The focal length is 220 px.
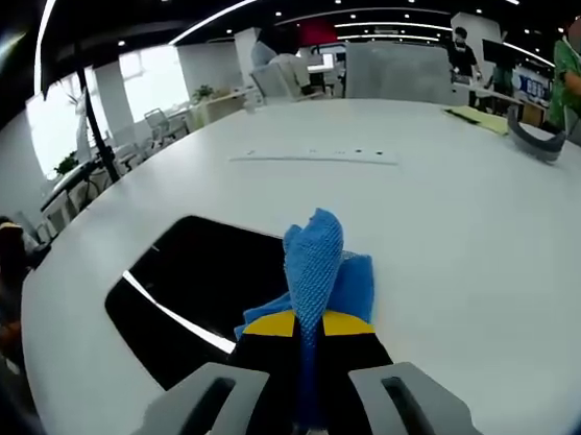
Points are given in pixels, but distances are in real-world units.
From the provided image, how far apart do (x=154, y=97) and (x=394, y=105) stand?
16.113 feet

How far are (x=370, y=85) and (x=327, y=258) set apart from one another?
90.3 cm

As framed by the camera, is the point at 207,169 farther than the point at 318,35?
No

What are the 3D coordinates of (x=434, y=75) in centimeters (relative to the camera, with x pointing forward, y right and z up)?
(60.6, 57.6, 57.0)

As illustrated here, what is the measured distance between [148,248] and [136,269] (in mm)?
33

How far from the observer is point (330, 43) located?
6.547 ft

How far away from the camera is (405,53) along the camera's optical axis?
0.613 meters

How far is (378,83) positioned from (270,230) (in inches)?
33.36

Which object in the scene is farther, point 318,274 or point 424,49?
point 424,49

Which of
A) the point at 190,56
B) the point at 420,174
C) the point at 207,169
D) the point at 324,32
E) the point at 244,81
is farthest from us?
the point at 244,81

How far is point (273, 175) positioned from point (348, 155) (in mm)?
118

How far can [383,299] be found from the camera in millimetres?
133

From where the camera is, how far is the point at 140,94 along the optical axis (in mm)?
3240

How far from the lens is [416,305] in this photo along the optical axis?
123mm

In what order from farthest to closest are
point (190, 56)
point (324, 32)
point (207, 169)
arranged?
point (190, 56) → point (324, 32) → point (207, 169)

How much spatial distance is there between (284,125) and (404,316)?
0.527m

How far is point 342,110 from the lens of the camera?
23.49 inches

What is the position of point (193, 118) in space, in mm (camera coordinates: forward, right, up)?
(3376, -1745, 1757)

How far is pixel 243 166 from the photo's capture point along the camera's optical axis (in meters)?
0.362

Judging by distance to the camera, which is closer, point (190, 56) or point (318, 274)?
point (318, 274)

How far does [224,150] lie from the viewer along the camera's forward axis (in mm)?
460

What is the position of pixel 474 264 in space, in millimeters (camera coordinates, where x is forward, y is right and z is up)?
(130, 149, -39)

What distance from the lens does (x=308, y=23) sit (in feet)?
6.293
